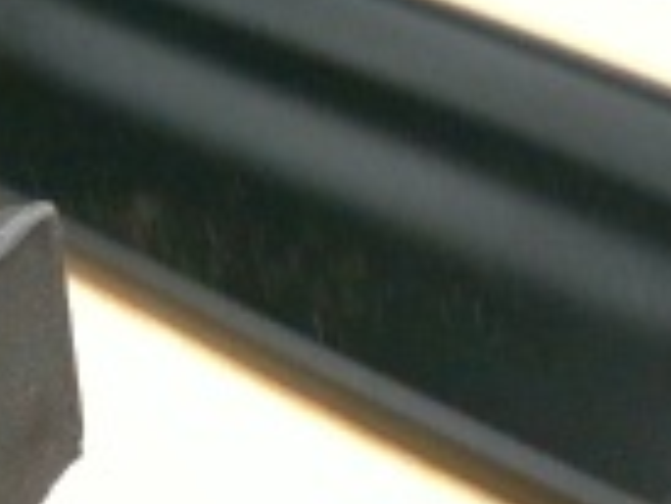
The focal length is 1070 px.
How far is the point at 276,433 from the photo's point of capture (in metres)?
0.26

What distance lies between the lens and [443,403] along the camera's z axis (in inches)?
10.39

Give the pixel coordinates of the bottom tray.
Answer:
[262,144]

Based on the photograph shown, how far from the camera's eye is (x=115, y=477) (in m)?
0.25

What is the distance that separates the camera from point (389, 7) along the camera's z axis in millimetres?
443

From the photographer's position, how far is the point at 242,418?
26.5 cm
